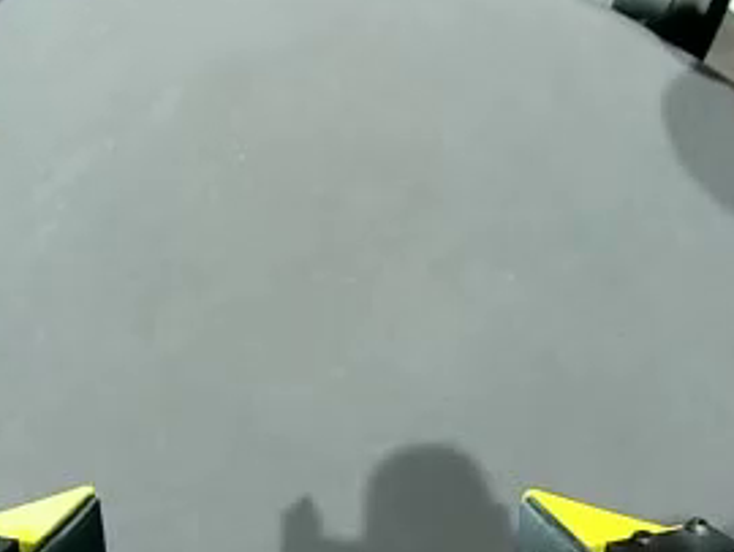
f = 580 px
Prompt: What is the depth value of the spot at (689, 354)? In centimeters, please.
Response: Depth: 34.5 centimeters.

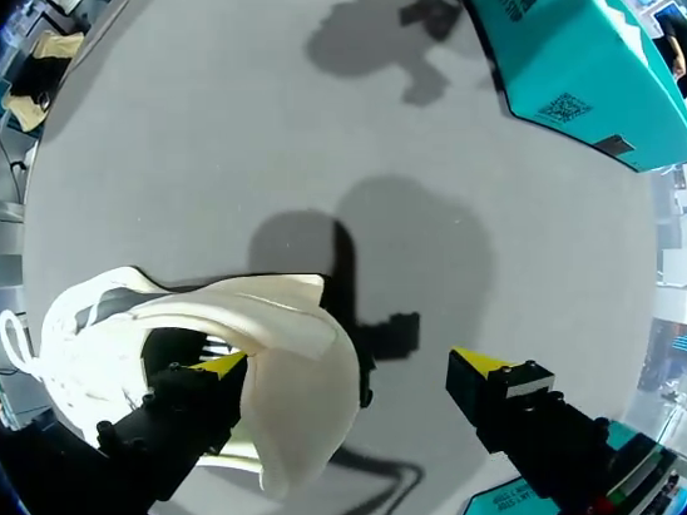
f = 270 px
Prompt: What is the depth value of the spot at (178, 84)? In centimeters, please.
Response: Depth: 16.8 centimeters.

